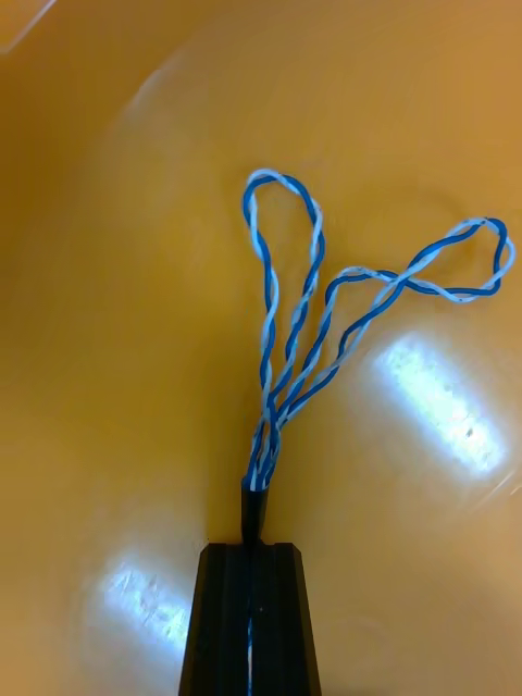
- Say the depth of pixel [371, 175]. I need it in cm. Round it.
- It's about 8 cm away.
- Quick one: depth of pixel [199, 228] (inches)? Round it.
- Pixel [199, 228] sits about 3 in away.
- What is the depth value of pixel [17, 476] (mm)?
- Somewhere near 96 mm.
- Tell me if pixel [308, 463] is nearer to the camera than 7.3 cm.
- no
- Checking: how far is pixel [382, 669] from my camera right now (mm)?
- 121 mm, roughly.
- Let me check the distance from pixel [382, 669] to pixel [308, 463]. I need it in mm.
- 72 mm or so.
